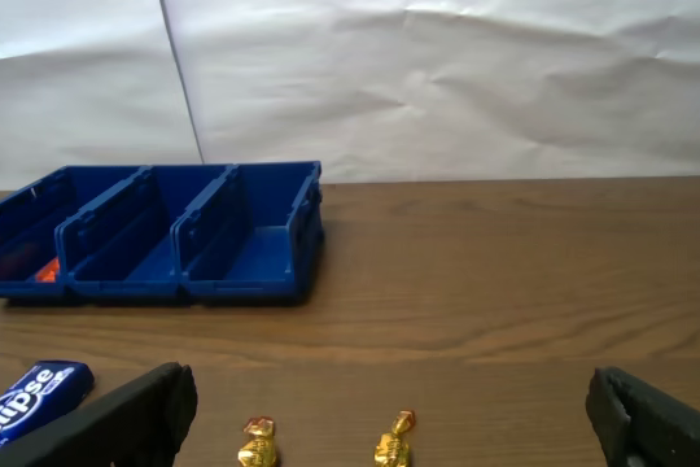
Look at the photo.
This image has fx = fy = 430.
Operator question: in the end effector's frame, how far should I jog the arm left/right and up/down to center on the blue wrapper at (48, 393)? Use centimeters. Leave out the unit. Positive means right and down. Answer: -22.8, 14.5
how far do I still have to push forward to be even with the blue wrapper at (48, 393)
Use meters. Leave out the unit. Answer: 0.116
